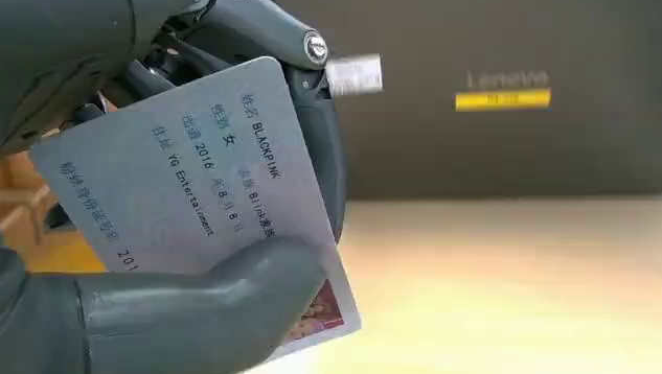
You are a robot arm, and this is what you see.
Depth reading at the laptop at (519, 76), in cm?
The z-distance from the camera to the laptop at (519, 76) is 38.2 centimetres.
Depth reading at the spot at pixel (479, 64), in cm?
The z-distance from the camera to the spot at pixel (479, 64) is 37.8 centimetres.
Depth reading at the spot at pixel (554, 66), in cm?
The z-distance from the camera to the spot at pixel (554, 66) is 37.4 centimetres.
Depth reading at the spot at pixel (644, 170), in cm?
The z-distance from the camera to the spot at pixel (644, 170) is 42.2 centimetres.
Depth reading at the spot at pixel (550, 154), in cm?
The z-distance from the camera to the spot at pixel (550, 154) is 42.2 centimetres.
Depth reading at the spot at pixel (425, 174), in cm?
The z-distance from the camera to the spot at pixel (425, 174) is 44.9 centimetres.
